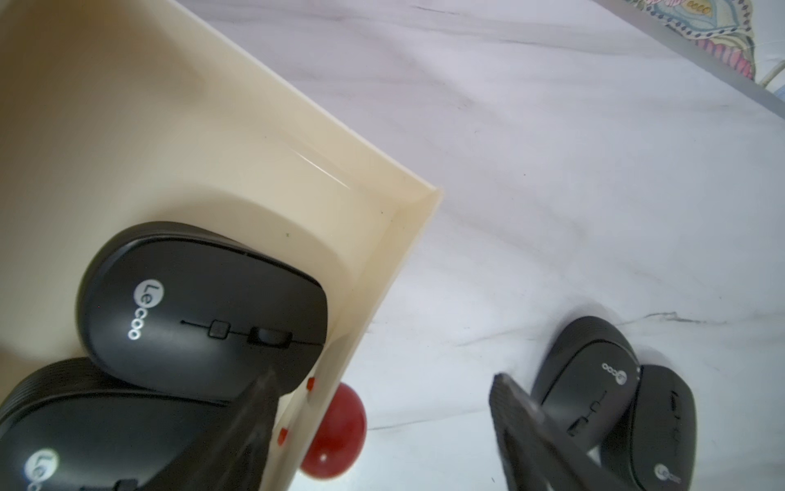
Report fingertip-to-mice at (647, 451) range. In centimetres, please.
=> 23.8
how far do I still have to push forward to be even with the black mouse at (587, 377)
In centimetres, please.
=> 7.5
The gripper needs to line up with the black mouse at (587, 377); what side-to-side move does that take in centimetres? Use signs: + is left.
=> -14.8
